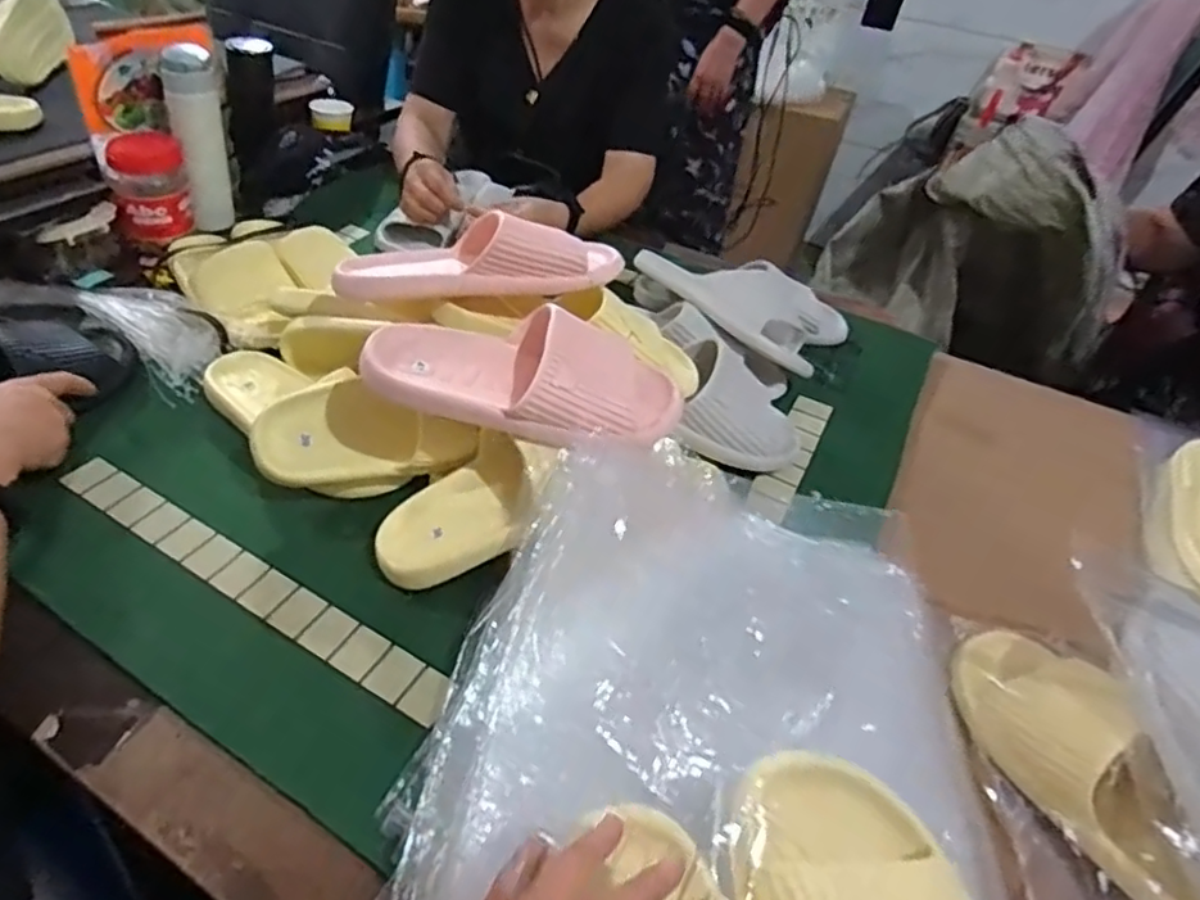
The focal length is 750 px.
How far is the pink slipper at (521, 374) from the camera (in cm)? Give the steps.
Opposite edges: (375, 330), (682, 412)
Actual size parallel to the image plane: about 25.4 cm
Size in pixels = sqrt((682 - 375)^2 + (412 - 330)^2) = 318 px
Depth = focal length * actual size / size in pixels = 750 * 25.4 / 318 = 59.9 cm
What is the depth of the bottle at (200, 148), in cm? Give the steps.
Opposite edges: (183, 42), (222, 232)
Actual size parallel to the image plane: about 25.2 cm
Size in pixels = sqrt((222 - 183)^2 + (232 - 42)^2) = 194 px
Depth = focal length * actual size / size in pixels = 750 * 25.2 / 194 = 97.4 cm
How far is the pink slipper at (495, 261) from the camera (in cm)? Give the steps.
Opposite edges: (333, 271), (624, 261)
Actual size parallel to the image plane: about 27.0 cm
Size in pixels = sqrt((624 - 333)^2 + (271 - 261)^2) = 291 px
Depth = focal length * actual size / size in pixels = 750 * 27.0 / 291 = 69.6 cm
